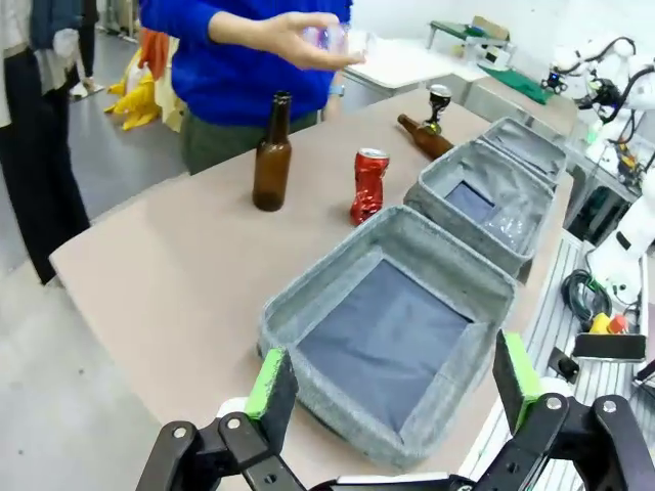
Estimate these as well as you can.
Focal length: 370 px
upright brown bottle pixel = (273, 153)
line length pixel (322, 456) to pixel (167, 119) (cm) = 222.1
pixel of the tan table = (154, 266)
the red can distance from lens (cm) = 56.4
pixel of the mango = No mango in this image
